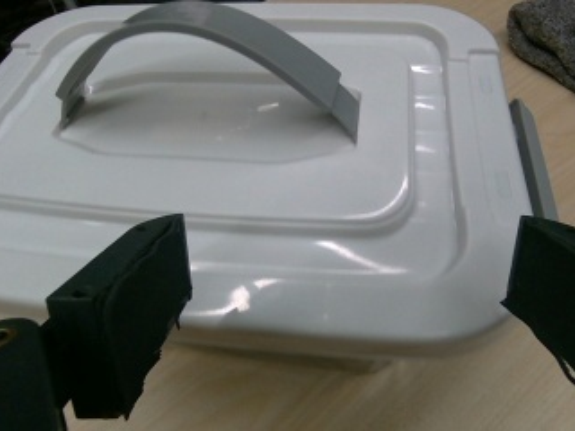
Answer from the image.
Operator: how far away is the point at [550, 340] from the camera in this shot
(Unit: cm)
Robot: 7.5 cm
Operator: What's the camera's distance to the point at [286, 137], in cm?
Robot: 18.5 cm
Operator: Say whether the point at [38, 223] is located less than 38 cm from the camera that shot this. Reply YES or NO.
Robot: YES
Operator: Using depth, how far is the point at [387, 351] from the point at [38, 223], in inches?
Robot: 6.0 in
